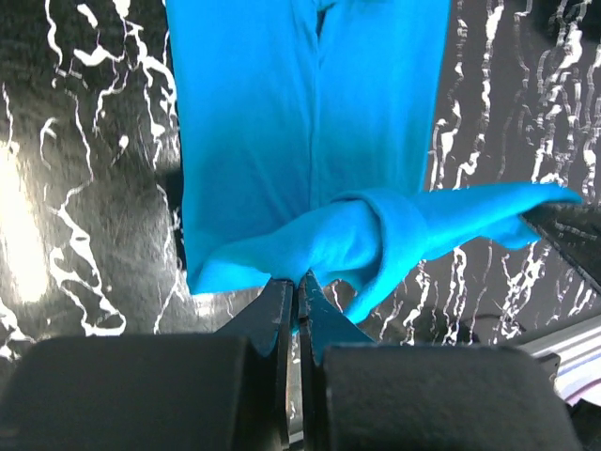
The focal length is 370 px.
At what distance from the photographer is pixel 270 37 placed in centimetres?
23.4

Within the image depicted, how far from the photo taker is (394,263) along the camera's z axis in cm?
15.5

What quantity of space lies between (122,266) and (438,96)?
0.935 ft

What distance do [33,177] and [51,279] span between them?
0.063m

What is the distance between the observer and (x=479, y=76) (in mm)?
330

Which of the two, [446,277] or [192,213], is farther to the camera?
[446,277]

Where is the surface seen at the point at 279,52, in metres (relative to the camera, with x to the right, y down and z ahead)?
(-0.015, -0.116, 0.239)

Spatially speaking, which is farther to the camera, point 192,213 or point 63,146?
point 192,213

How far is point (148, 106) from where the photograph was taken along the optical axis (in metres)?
0.221

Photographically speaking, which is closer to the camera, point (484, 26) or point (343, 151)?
point (343, 151)

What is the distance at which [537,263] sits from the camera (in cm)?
45.9

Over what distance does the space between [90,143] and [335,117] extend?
165mm

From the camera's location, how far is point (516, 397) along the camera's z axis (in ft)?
0.101

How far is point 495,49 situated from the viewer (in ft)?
1.084

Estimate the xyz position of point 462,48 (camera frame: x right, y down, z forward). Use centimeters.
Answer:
(13.9, -15.6, 31.3)

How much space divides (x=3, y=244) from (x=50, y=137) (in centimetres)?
6.8

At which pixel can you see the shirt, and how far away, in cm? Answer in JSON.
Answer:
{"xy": [300, 132], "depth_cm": 26.3}

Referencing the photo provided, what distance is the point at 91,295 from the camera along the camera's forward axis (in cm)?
23.7
